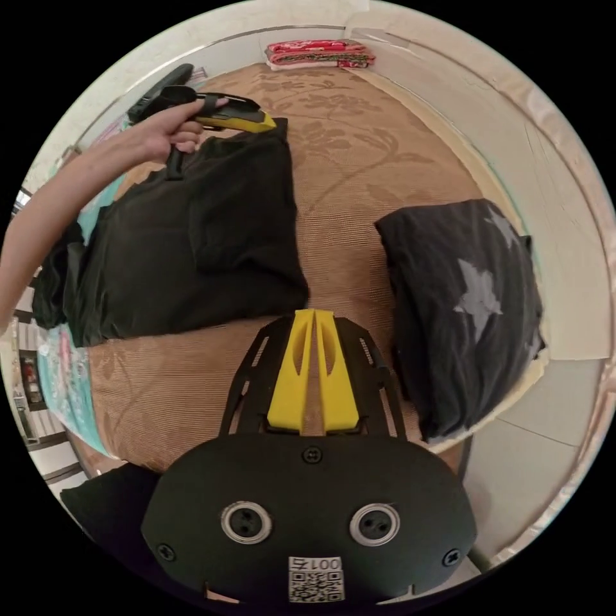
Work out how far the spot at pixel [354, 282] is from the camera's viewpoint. roughly 19.7 cm
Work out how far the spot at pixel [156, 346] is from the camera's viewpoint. roughly 19.3 cm
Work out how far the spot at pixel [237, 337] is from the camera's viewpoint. roughly 18.9 cm
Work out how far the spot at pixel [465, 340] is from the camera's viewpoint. roughly 11.1 cm
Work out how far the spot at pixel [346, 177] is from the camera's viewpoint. roughly 21.2 cm
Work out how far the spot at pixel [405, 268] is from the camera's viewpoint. roughly 13.1 cm
